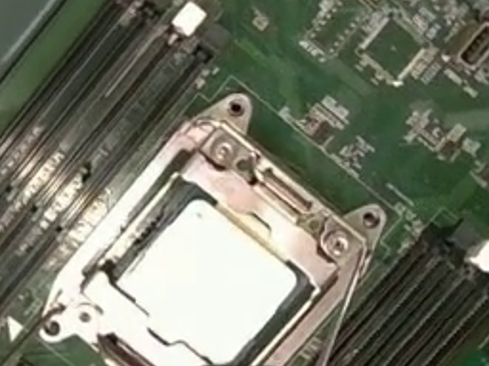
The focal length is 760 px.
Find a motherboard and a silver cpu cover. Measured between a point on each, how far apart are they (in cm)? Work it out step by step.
Motherboard: pixel (314, 109), depth ≈ 24.0 cm
Silver cpu cover: pixel (216, 264), depth ≈ 23.6 cm
Difference in the image plane ≈ 5.7 cm
Depth difference = 24.0 - 23.6 = 0.4 cm
Straight-line distance = sqrt(difference in the image plane^2 + depth difference^2) = sqrt(5.7^2 + 0.4^2) = 5.7 cm
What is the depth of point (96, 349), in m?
0.244
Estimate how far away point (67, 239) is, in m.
0.244
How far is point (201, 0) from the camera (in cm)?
23.7
